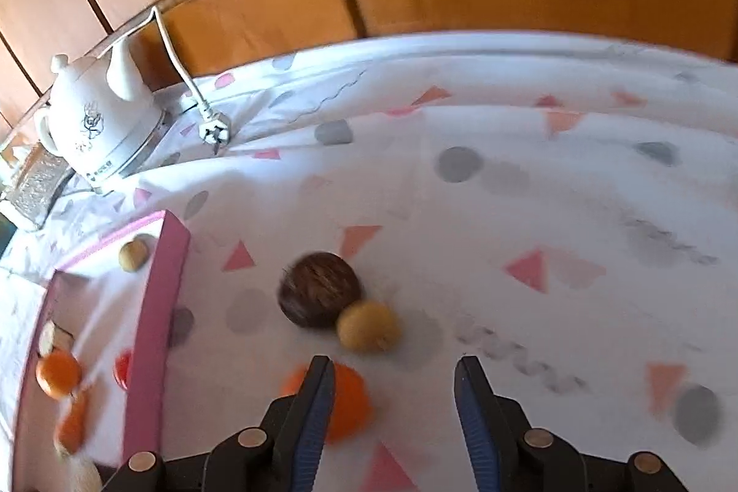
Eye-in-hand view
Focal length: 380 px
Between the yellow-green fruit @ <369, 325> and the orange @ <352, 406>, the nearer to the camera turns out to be the orange.
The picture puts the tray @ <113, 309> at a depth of 9.7 inches.
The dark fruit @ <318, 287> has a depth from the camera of 7.5 inches.
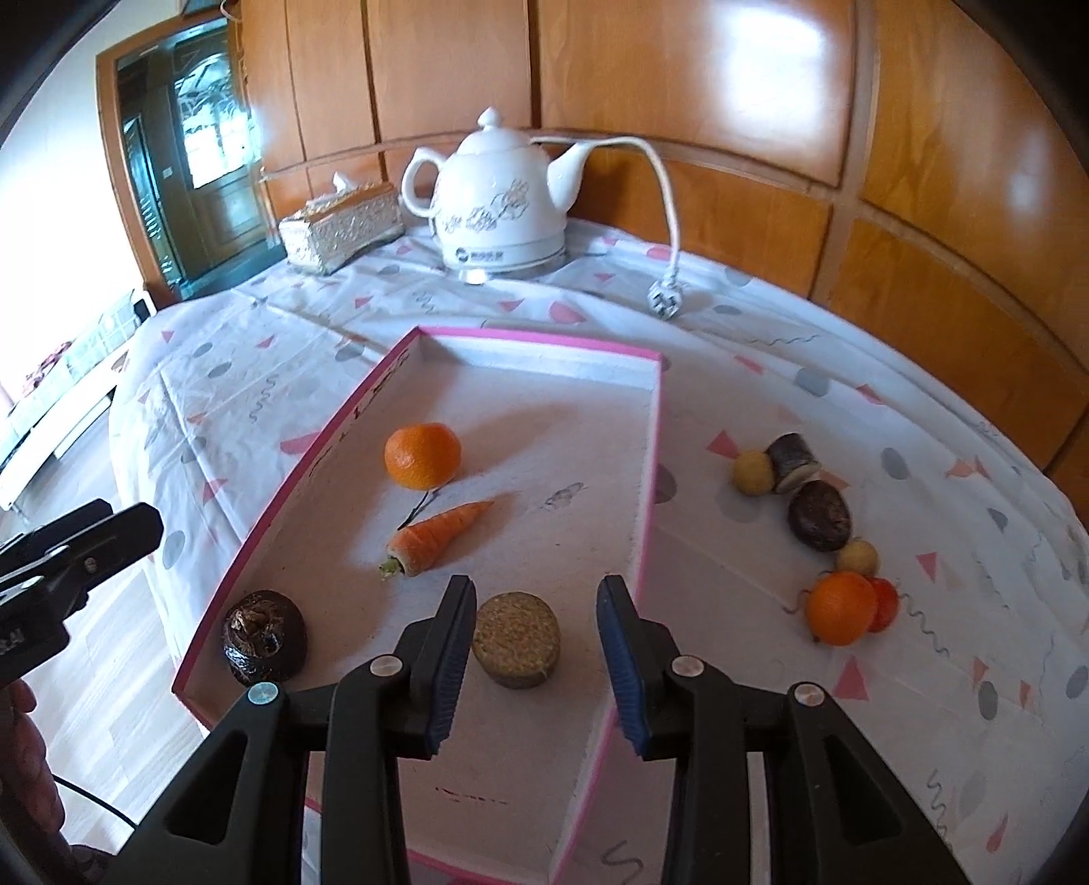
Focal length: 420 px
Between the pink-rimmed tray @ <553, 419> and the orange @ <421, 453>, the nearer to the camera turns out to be the orange.
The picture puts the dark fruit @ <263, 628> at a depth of 6.0 inches.
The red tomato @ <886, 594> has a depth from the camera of 6.3 inches.
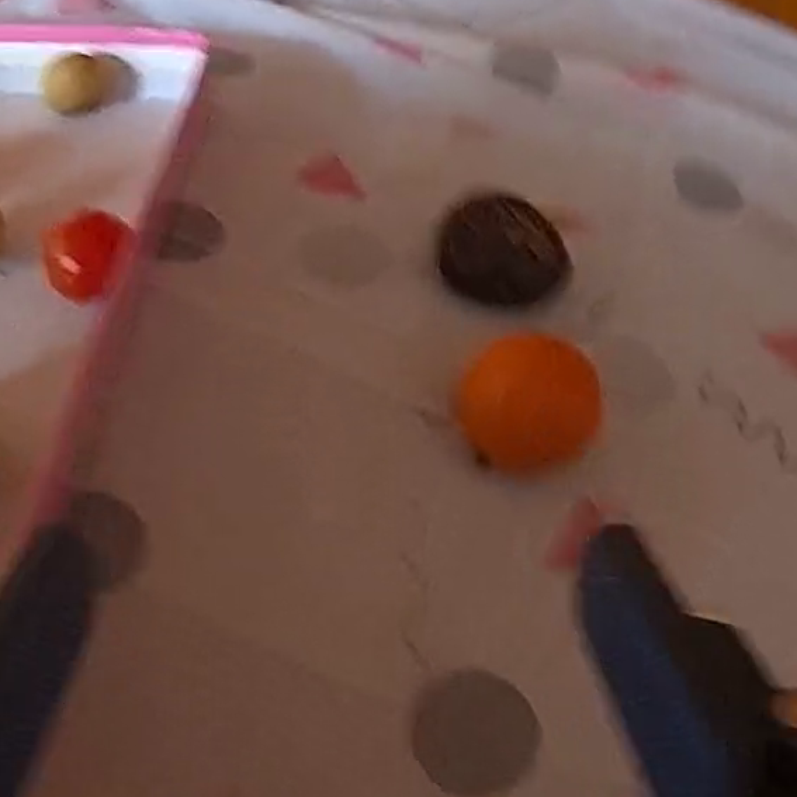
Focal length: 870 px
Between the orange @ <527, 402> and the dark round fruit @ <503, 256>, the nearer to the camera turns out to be the orange.
